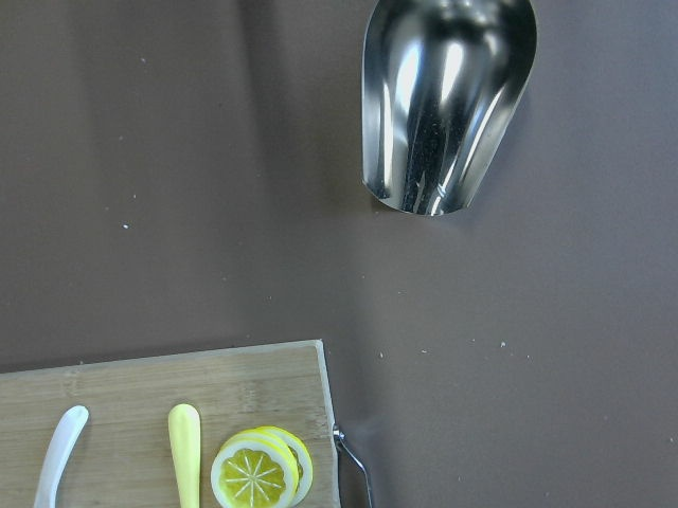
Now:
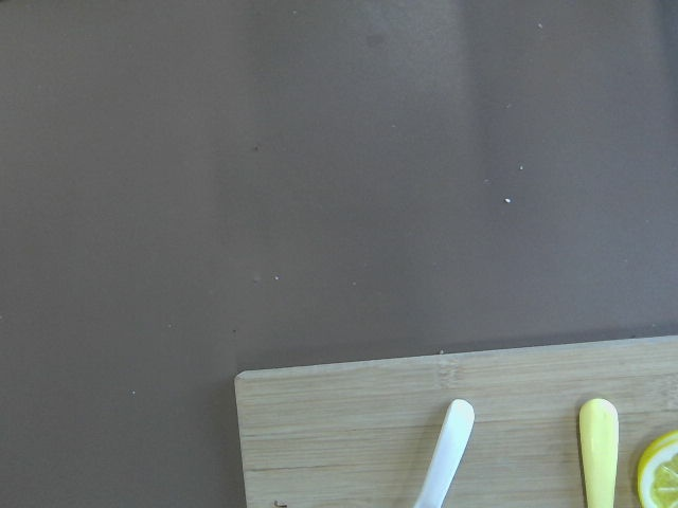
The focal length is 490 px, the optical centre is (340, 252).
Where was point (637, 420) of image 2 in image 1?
[220, 421]
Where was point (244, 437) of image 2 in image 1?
out of view
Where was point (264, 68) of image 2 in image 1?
out of view
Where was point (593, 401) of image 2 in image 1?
[178, 406]
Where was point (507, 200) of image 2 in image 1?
[125, 226]
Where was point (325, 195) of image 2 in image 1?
out of view
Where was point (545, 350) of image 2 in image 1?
[147, 362]
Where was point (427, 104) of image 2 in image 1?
[53, 137]
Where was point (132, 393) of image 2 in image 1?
out of view
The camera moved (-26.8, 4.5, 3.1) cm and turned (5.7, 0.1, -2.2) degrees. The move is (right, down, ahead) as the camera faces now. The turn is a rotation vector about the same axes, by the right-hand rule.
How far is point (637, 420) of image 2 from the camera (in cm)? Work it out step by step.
In image 1: (220, 421)
Lens distortion: small
Without the rotation = (220, 421) rotated by (-5.7, -0.1, 2.2) degrees = (207, 473)
Parallax in x = 207 − 637 = -430 px
Pixels from centre = 207 − 340 = -133 px
Depth = (focal length × move right − pixels from centre × move ahead) ÷ parallax = (490 × (-26.8) − (-133) × 3.1) ÷ (-430) = (-13132 − (-412.3)) ÷ (-430) = -12719.7 ÷ (-430) = 29.6 cm
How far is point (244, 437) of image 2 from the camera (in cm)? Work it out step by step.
In image 1: out of view, so can't triangulate
Depth by eye ≈ 33.0 cm
